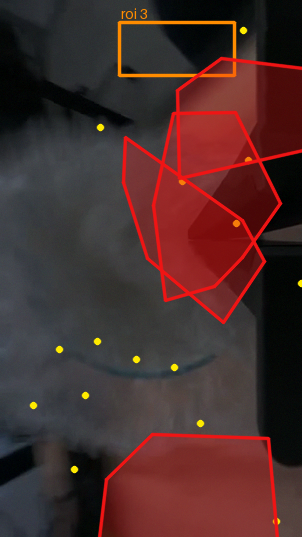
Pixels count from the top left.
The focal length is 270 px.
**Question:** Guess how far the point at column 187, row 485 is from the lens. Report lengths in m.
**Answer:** ~0.197 metres

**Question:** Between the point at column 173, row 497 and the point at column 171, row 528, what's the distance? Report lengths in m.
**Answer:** ~0.025 metres

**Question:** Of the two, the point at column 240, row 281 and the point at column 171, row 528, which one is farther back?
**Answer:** the point at column 171, row 528

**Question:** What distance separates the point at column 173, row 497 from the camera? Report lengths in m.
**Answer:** ~0.205 metres

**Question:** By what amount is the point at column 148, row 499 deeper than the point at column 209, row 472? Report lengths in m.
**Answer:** ~0.040 metres

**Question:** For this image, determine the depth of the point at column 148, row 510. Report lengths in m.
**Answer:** ~0.224 metres

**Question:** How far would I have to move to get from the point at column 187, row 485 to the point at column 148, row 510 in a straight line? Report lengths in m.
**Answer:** ~0.059 metres

